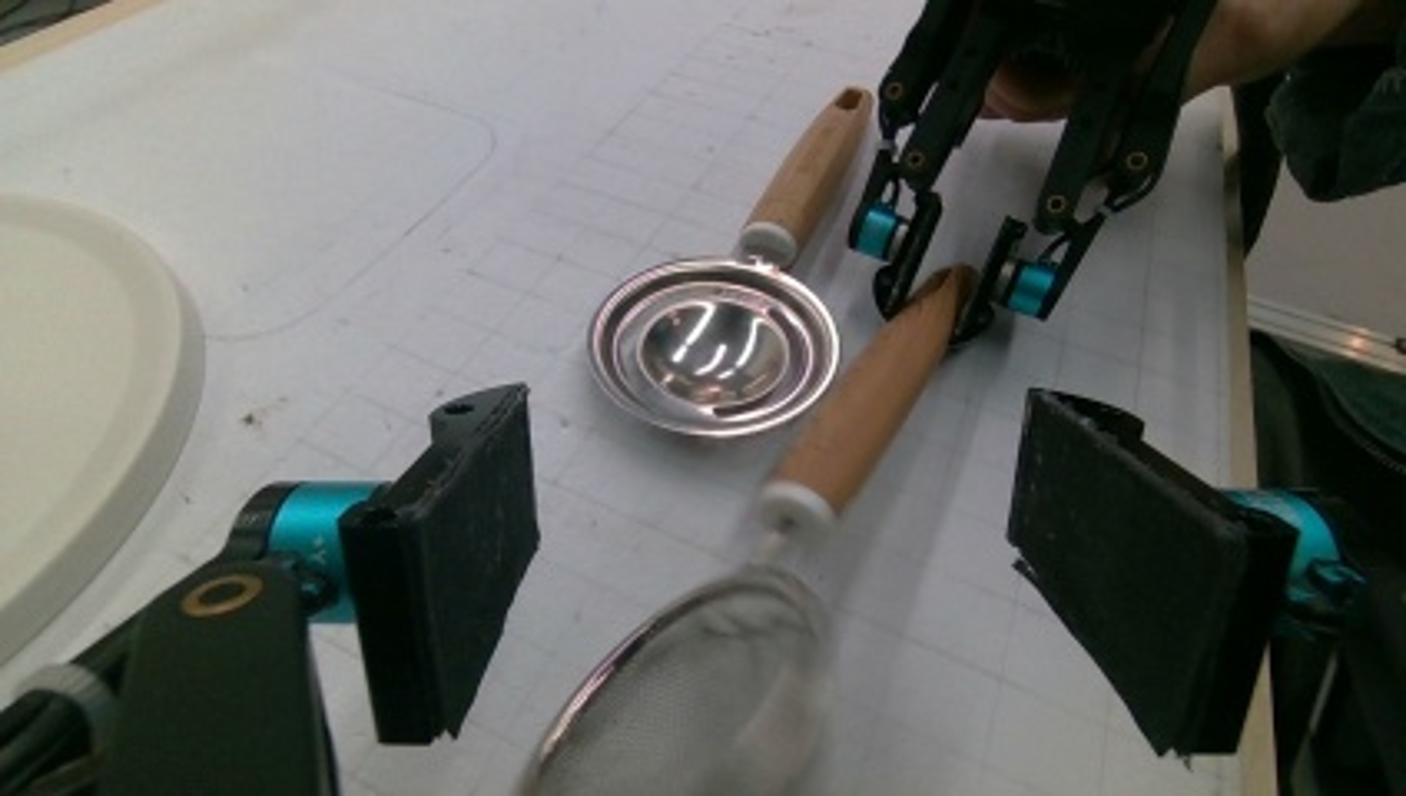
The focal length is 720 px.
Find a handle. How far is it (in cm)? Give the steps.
Location: (787, 210)
Edges: (786, 160), (834, 189)
Size in pixels = √((834 - 786)² + (189 - 160)²) = 56 px
Actual size ≈ 2.0 cm
Distance = focal length · actual size / size in pixels = 720 · 2.0 / 56 = 25.7 cm
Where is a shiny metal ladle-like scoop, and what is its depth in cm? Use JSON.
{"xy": [714, 339], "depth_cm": 21.4}
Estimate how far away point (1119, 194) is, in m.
0.204
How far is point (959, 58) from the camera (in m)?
0.208
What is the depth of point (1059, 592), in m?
0.093
